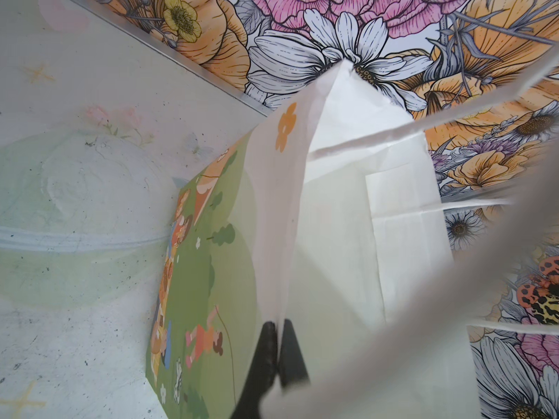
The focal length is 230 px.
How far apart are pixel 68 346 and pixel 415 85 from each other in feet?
1.945

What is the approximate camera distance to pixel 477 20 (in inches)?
12.64

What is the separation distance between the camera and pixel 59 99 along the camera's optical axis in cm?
28.0

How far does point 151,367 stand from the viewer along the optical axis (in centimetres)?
24.7

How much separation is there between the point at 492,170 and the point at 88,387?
86.6cm

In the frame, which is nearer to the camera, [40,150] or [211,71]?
[40,150]

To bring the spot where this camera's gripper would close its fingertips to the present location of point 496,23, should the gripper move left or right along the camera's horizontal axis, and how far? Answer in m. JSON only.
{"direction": "right", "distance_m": 0.305}

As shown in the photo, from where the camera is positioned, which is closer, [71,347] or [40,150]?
[71,347]

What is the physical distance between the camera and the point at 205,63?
425 mm

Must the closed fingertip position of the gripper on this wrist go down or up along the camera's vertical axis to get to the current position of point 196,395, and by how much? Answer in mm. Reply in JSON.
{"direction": "down", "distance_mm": 61}

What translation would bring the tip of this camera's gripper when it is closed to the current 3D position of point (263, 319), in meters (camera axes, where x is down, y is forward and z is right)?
(-0.005, 0.004, -0.005)

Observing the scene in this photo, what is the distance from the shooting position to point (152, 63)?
35.9 cm

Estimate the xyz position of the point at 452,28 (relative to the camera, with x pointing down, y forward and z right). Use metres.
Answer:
(-0.245, 0.333, 0.249)

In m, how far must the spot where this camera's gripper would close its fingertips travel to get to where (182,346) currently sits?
0.124

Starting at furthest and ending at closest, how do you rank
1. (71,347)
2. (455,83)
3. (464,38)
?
(455,83) → (464,38) → (71,347)

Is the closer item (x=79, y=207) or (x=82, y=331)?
(x=82, y=331)

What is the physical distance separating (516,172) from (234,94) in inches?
28.44

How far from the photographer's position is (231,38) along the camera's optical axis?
1.245 feet

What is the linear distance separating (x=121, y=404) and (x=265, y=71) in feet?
1.585

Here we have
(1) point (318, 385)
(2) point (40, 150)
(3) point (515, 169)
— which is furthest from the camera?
(3) point (515, 169)

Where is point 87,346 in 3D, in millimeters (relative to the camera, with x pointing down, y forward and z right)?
(132, 244, -198)

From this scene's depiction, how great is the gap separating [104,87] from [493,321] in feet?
3.091

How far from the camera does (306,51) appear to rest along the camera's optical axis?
15.11 inches

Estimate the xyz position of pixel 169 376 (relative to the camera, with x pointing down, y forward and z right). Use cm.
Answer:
(12.7, 19.5, -9.0)

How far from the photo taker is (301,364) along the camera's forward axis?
2.86 inches

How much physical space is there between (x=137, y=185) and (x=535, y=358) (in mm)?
867

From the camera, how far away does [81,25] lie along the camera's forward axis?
0.315m
